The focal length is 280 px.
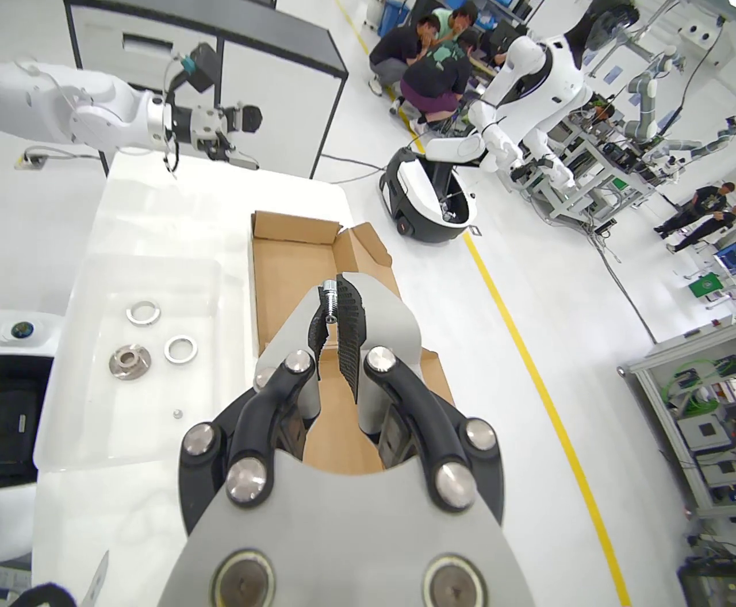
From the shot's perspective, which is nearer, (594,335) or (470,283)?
(470,283)

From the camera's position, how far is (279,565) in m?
0.05

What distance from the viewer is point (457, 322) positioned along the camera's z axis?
1780 millimetres

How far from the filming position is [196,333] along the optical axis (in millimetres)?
495

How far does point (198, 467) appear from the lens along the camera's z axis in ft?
0.21

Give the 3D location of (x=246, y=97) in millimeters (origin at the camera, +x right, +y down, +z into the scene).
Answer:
(-336, -616, 855)

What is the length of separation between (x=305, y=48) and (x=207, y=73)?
2.068ft

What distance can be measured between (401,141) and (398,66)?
94.9 cm

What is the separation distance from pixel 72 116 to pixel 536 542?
2127mm

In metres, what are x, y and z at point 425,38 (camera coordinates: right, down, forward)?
(0.796, -2.794, 2.893)

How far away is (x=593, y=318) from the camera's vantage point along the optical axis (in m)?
2.49

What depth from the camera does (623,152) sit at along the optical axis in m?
2.92

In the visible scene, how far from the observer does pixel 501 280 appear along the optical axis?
221.8cm

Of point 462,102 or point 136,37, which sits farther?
point 462,102

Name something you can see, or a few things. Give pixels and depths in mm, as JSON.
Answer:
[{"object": "small threaded bolt", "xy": [329, 295], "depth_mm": 127}]

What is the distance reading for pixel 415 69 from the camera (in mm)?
2573

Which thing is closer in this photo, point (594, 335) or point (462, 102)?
point (594, 335)

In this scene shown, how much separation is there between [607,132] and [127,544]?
4.75 m
